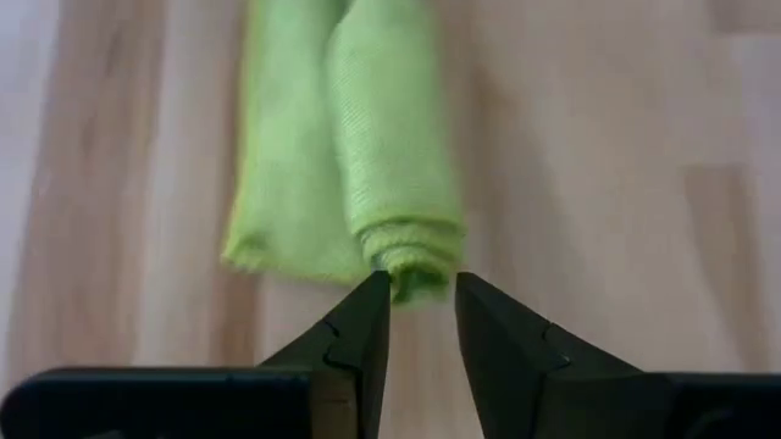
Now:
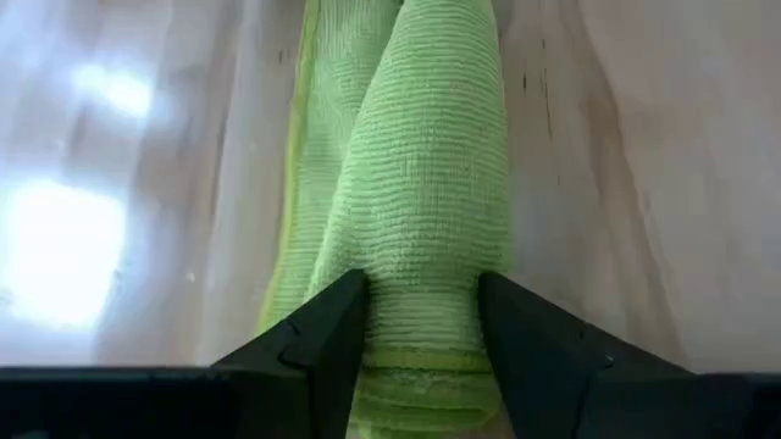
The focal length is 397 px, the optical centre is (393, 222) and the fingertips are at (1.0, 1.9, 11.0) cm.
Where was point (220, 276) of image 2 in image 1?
[165, 191]
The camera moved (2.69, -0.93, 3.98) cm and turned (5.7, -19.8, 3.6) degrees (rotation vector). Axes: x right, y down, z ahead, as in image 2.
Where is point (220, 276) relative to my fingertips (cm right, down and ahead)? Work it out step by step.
Match in image 1: (165, 191)
Lens distortion: small
With the camera's turn undone = (165, 191) rotated by (-5.7, 19.8, -3.6) degrees = (323, 241)
Disparity in x = 323 − 220 = 103 px
Pixels from centre = 323 − 393 = -70 px
Depth = (focal length × move right − pixels from centre × move ahead) ÷ disparity = (397 × 2.69 − (-70) × 3.98) ÷ 103 = (1067.93 − (-278.6)) ÷ 103 = 1346.53 ÷ 103 = 13.1 cm
Right of the camera = (x − centre x) × depth ÷ focal length = (220 − 393) × 13.1 ÷ 397 = -5.7 cm
Down from the camera = (y − centre y) × depth ÷ focal length = (276 − 222) × 13.1 ÷ 397 = 1.8 cm
From the fingertips = (right, down, depth) − fingertips = (-5.7, 1.8, 13.1) − (1.0, 1.9, 11.0) = (-6.7, -0.1, 2.1) cm
Between the fingers? no
